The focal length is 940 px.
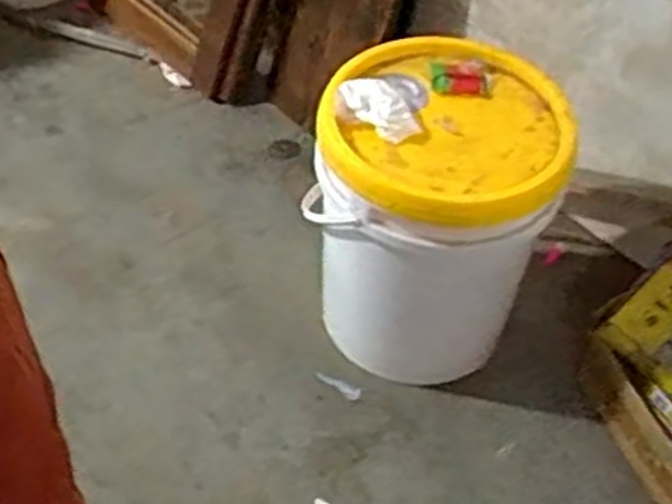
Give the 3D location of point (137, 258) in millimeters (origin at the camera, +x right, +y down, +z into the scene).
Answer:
(-314, 11, 1476)

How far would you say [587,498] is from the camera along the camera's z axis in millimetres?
1254

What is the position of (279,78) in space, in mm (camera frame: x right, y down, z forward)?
(-103, -315, 1705)

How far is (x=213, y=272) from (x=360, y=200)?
427 millimetres

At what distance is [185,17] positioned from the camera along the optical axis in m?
1.731

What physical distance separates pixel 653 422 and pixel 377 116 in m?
0.539

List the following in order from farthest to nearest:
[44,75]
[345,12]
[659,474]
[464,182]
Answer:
1. [44,75]
2. [345,12]
3. [659,474]
4. [464,182]

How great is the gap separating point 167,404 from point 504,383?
491 millimetres

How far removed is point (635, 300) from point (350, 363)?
40.2 cm

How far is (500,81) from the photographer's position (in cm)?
122.5

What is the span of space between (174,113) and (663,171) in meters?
0.856

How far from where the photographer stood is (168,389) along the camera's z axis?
134.8 centimetres

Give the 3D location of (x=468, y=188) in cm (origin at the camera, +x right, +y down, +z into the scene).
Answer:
(15.1, -7.2, 106.9)

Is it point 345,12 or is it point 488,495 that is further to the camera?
point 345,12

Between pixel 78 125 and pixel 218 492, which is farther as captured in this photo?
pixel 78 125

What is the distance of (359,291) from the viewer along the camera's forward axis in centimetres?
124.5

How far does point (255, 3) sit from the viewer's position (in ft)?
5.263

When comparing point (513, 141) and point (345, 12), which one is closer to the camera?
point (513, 141)

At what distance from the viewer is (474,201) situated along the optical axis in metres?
1.076

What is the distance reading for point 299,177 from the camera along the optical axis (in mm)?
1614

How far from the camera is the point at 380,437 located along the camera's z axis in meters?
1.313

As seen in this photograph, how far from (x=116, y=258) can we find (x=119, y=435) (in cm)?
29.3

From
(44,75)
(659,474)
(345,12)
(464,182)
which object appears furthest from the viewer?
(44,75)
